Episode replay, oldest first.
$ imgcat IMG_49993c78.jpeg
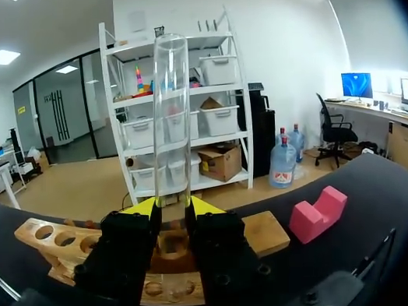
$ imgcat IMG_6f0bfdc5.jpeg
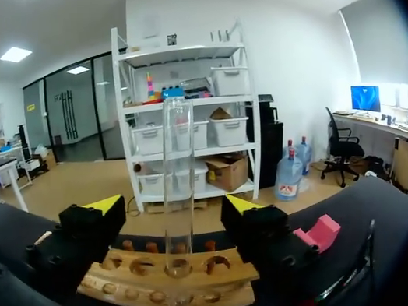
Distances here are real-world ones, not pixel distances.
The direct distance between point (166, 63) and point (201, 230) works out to 1.7m.
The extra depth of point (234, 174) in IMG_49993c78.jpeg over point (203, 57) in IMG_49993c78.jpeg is 0.4m.
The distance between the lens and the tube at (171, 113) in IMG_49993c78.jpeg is 0.1m.
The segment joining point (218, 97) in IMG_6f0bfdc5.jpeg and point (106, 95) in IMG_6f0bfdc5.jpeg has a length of 2.6m.
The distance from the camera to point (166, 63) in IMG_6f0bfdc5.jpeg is 1.6m.
